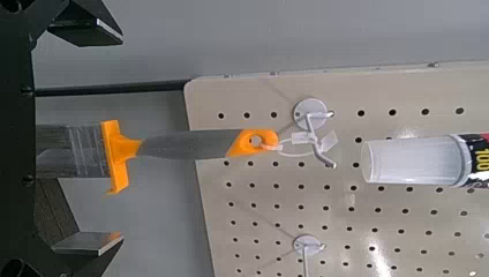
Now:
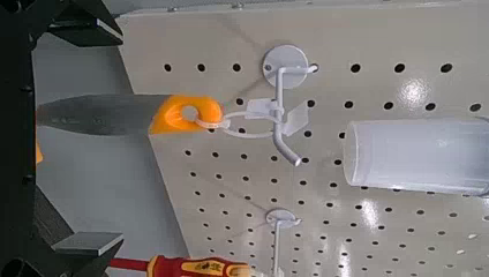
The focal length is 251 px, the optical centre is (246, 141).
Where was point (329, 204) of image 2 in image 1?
[349, 228]
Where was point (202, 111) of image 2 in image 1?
[266, 138]
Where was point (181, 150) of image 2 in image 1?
[223, 182]
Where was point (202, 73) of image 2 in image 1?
[247, 119]
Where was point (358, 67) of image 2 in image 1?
[362, 112]
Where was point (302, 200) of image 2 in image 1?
[326, 225]
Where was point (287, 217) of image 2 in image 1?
[313, 243]
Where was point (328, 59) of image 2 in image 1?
[340, 107]
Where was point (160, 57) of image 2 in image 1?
[216, 107]
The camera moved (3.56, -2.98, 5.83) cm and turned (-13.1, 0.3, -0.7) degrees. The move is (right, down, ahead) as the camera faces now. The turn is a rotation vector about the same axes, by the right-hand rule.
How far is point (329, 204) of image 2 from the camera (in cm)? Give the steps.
Same point in image 1: (349, 228)
Lens distortion: small
Corrected for the turn = (349, 228) rotated by (13.1, -0.3, 0.7) degrees = (342, 169)
Disparity in y = 169 - 204 = -35 px
Pixels from centre = 169 - 141 = 28 px
Depth = (focal length * move down - pixels from centre * move ahead) / disparity = (251 * (-2.98) - 28 * 5.83) / (-35) = (-747.98 - 163.24) / (-35) = -911.22 / (-35) = 26.0 cm
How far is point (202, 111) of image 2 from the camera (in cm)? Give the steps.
Same point in image 1: (266, 138)
Lens distortion: small
Corrected for the turn = (266, 138) rotated by (13.1, -0.3, 0.7) degrees = (266, 80)
Disparity in x = 266 - 202 = 64 px
Pixels from centre = 266 - 246 = 20 px
Depth = (focal length * move right - pixels from centre * move ahead) / disparity = (251 * 3.56 - 20 * 5.83) / 64 = (893.56 - 116.6) / 64 = 776.96 / 64 = 12.1 cm
